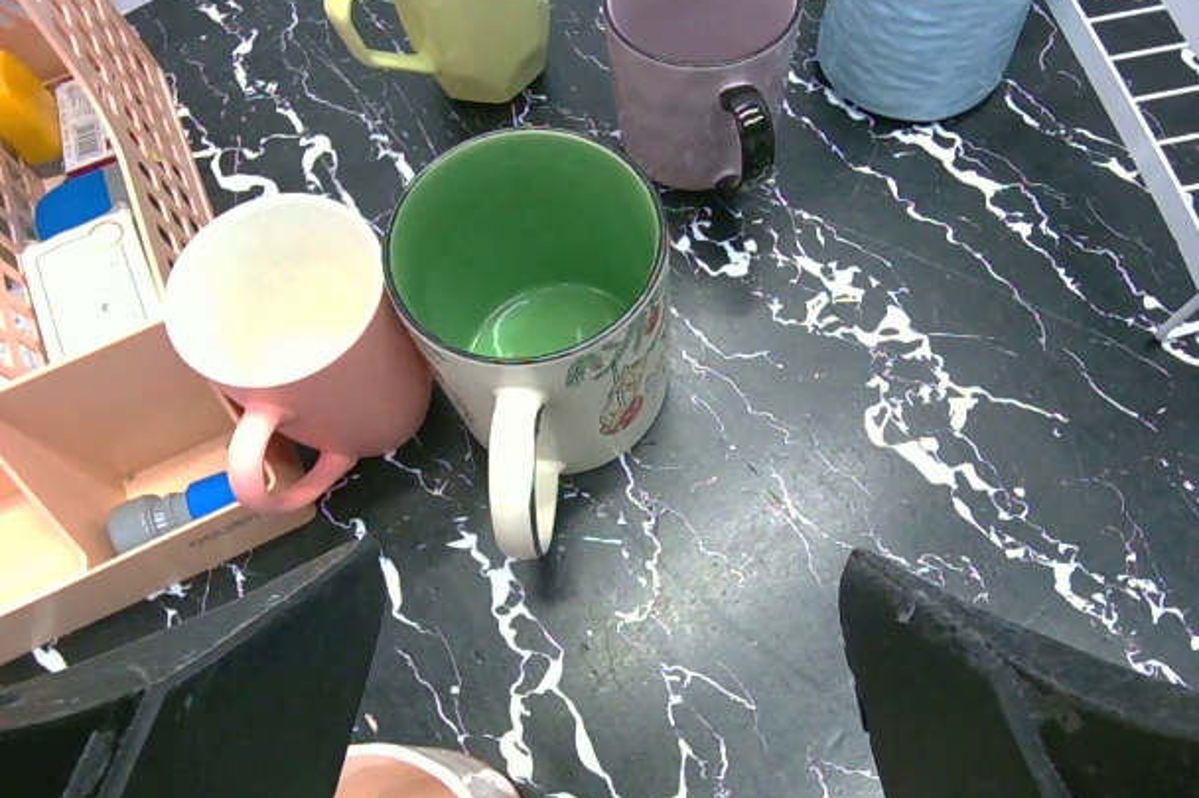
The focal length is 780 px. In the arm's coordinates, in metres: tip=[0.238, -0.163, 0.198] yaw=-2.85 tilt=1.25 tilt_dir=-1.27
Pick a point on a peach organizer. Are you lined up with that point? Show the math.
Peach organizer: pixel (107, 426)
Where the gripper would land, going straight down: (631, 677)
Gap right in the picture ~ -0.225 m
Gap up in the picture ~ 0.100 m
Picture right, in the arm's axes = (cos(yaw), sin(yaw)) = (cos(-2.85), sin(-2.85)) = (-0.958, -0.287)
Picture up, in the arm's axes = (-sin(yaw), cos(yaw)) = (0.287, -0.958)
Move = gap right * picture right + gap up * picture up = -0.225 * (-0.958, -0.287) + 0.100 * (0.287, -0.958) = (0.244, -0.031) m
Target = tip + move = (0.238, -0.163) + (0.244, -0.031) = (0.482, -0.194) m
Distance to move = sqrt(0.244**2 + (-0.031)**2) = 0.246 m
Lined up (within 0.02 m)? 0.246 >= 0.02, so no
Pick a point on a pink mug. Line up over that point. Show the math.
Pink mug: pixel (279, 312)
Where the gripper would land, going straight down: (631, 677)
Gap right in the picture ~ -0.131 m
Gap up in the picture ~ 0.124 m
Picture right, in the arm's axes = (cos(yaw), sin(yaw)) = (cos(-2.85), sin(-2.85)) = (-0.958, -0.287)
Picture up, in the arm's axes = (-sin(yaw), cos(yaw)) = (0.287, -0.958)
Move = gap right * picture right + gap up * picture up = -0.131 * (-0.958, -0.287) + 0.124 * (0.287, -0.958) = (0.161, -0.081) m
Target = tip + move = (0.238, -0.163) + (0.161, -0.081) = (0.399, -0.244) m
Distance to move = sqrt(0.161**2 + (-0.081)**2) = 0.180 m
Lined up already (within 0.02 m)? 0.180 >= 0.02, so no
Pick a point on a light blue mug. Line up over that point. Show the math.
Light blue mug: pixel (917, 56)
Where the gripper would land, going straight down: (631, 677)
Gap right in the picture ~ 0.143 m
Gap up in the picture ~ 0.289 m
Picture right, in the arm's axes = (cos(yaw), sin(yaw)) = (cos(-2.85), sin(-2.85)) = (-0.958, -0.287)
Picture up, in the arm's axes = (-sin(yaw), cos(yaw)) = (0.287, -0.958)
Move = gap right * picture right + gap up * picture up = 0.143 * (-0.958, -0.287) + 0.289 * (0.287, -0.958) = (-0.054, -0.318) m
Target = tip + move = (0.238, -0.163) + (-0.054, -0.318) = (0.184, -0.481) m
Distance to move = sqrt((-0.054)**2 + (-0.318)**2) = 0.323 m
Lined up already (within 0.02 m)? 0.323 >= 0.02, so no
